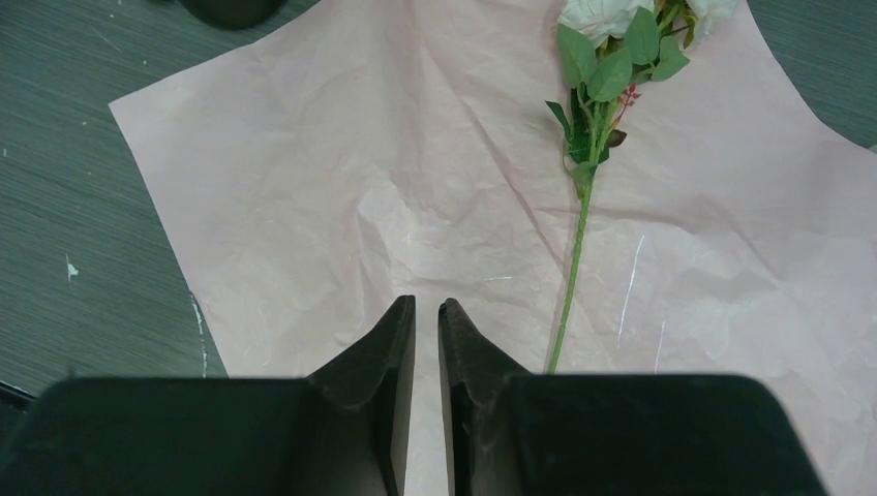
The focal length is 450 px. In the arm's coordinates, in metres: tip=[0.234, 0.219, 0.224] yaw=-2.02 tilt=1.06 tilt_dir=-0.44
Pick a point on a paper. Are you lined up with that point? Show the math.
Paper: at (345, 150)
Going straight down, the gripper lands at: (431, 326)
Gap right in the image ≈ -0.071 m
Gap up in the image ≈ 0.145 m
Image right, in the arm's axes = (cos(yaw), sin(yaw)) = (cos(-2.02), sin(-2.02)) = (-0.434, -0.901)
Image up, in the arm's axes = (-sin(yaw), cos(yaw)) = (0.901, -0.434)
Move = gap right × image right + gap up × image up = -0.071 × (-0.434, -0.901) + 0.145 × (0.901, -0.434) = (0.161, 0.001) m
New position = tip + move = (0.234, 0.219) + (0.161, 0.001) = (0.395, 0.220) m
Length of the move = √(0.161² + 0.001²) = 0.161 m
Lined up (within 0.02 m)? 0.161 ≥ 0.02, so no
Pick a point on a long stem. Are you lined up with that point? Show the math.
Long stem: at (582, 190)
Going straight down, the gripper lands at: (431, 326)
Gap right in the image ≈ 0.121 m
Gap up in the image ≈ 0.107 m
Image right, in the arm's axes = (cos(yaw), sin(yaw)) = (cos(-2.02), sin(-2.02)) = (-0.434, -0.901)
Image up, in the arm's axes = (-sin(yaw), cos(yaw)) = (0.901, -0.434)
Move = gap right × image right + gap up × image up = 0.121 × (-0.434, -0.901) + 0.107 × (0.901, -0.434) = (0.044, -0.155) m
New position = tip + move = (0.234, 0.219) + (0.044, -0.155) = (0.278, 0.064) m
Length of the move = √(0.044² + (-0.155)²) = 0.161 m
Lined up (within 0.02 m)? 0.161 ≥ 0.02, so no
